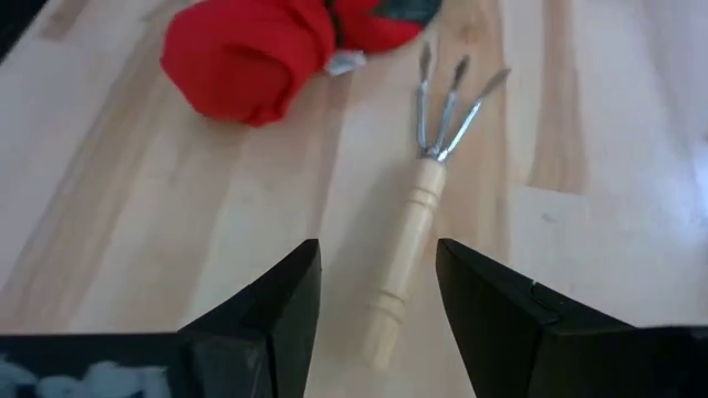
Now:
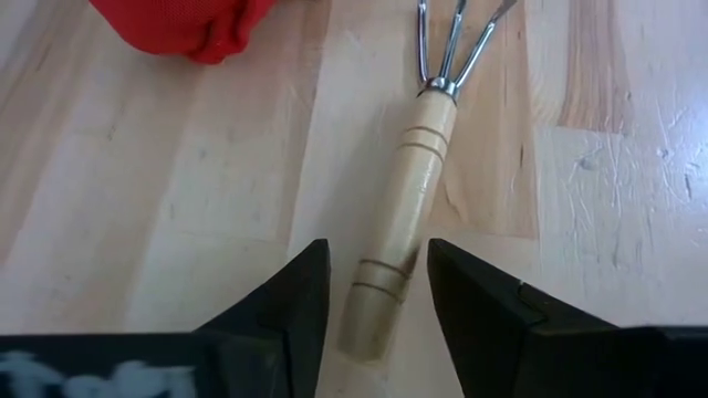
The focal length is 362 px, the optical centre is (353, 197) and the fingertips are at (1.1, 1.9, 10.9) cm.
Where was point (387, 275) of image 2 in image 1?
[389, 299]
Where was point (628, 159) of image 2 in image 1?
[582, 215]
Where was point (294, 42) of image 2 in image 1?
[321, 111]
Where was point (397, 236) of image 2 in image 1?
[397, 269]
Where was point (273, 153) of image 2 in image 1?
[302, 201]
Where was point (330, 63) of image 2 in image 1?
[348, 130]
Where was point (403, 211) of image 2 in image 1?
[402, 251]
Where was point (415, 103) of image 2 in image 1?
[414, 167]
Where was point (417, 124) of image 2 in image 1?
[415, 184]
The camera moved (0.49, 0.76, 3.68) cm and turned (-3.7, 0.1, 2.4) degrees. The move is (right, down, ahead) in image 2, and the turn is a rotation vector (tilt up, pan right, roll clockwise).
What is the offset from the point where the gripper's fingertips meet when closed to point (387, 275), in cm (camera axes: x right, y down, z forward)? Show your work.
Same point in image 1: (389, 299)
Lens distortion: small
With the camera's turn undone = (389, 299) rotated by (3.7, -0.1, -2.4) degrees = (391, 273)
Parallax in x = 391 − 387 = 4 px, too small to triangulate
Estimated depth ≈ 10.7 cm
Right of the camera = (x − centre x) × depth ÷ focal length = (387 − 353) × 10.7 ÷ 362 = 1.0 cm
Down from the camera = (y − centre y) × depth ÷ focal length = (275 − 197) × 10.7 ÷ 362 = 2.3 cm
Offset = (right, down, depth) − fingertips = (1.0, 2.3, 10.7) − (1.1, 1.9, 10.9) = (-0.1, 0.4, -0.2) cm
Would closing now pinch that exact spot? yes
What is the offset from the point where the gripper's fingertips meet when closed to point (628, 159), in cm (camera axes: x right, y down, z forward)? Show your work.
Same point in image 1: (582, 215)
Lens distortion: small
With the camera's turn undone = (582, 215) rotated by (3.7, -0.1, -2.4) degrees = (581, 182)
Parallax in x = 581 − 628 = -47 px
Pixels from centre = 581 − 353 = 228 px
Depth = (focal length × move right − pixels from centre × move ahead) ÷ parallax = (362 × 0.49 − 228 × 3.68) ÷ (-47) = (177.38 − 839.04) ÷ (-47) = -661.66 ÷ (-47) = 14.1 cm
Right of the camera ≈ 10.9 cm
Down from the camera ≈ -1.5 cm
Offset = (right, down, depth) − fingertips = (10.9, -1.5, 14.1) − (1.1, 1.9, 10.9) = (9.8, -3.4, 3.2) cm
Would closing now pinch that exact spot? no
